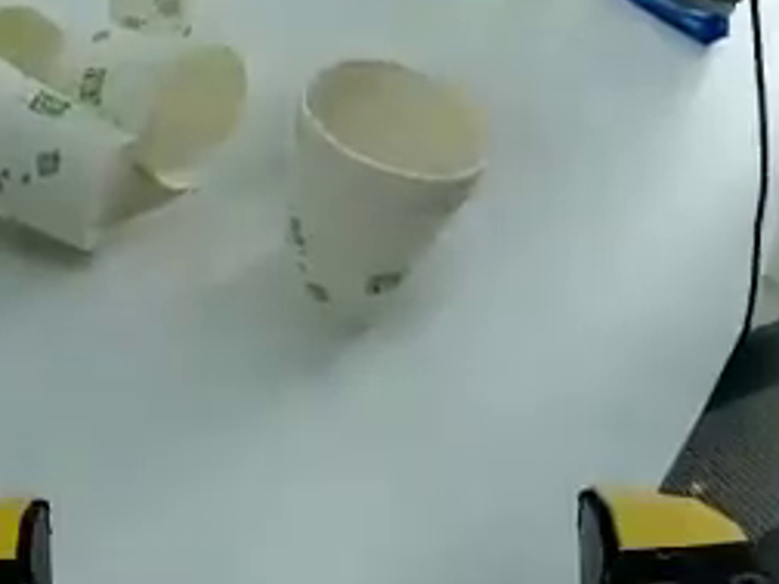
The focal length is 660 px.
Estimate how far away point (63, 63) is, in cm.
30.7
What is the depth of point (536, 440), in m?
0.256
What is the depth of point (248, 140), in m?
0.364
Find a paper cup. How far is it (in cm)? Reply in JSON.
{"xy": [391, 140], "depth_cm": 26.0}
